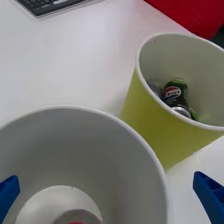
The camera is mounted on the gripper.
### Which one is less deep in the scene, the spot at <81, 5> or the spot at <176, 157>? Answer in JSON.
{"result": "spot at <176, 157>"}

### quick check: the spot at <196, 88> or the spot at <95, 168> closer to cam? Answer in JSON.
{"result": "spot at <95, 168>"}

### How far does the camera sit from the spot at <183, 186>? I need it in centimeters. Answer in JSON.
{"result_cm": 48.8}

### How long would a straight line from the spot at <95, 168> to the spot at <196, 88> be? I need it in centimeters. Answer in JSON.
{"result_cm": 27.4}

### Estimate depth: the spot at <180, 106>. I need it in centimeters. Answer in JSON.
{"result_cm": 42.0}

